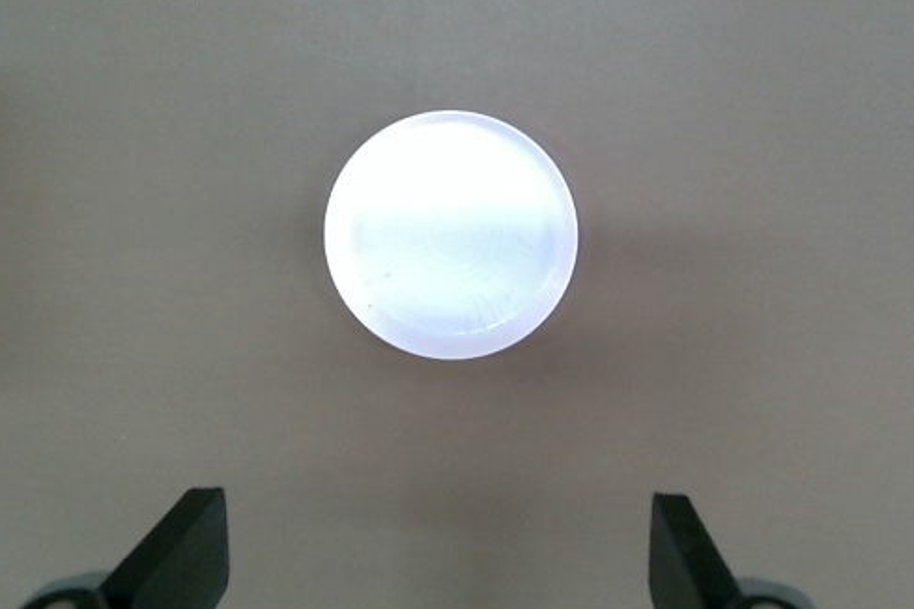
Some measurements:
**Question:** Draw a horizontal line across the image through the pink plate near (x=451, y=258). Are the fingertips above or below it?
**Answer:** Below

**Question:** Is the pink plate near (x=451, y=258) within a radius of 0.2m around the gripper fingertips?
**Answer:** No

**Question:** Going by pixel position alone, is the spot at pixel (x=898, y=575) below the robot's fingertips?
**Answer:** Yes

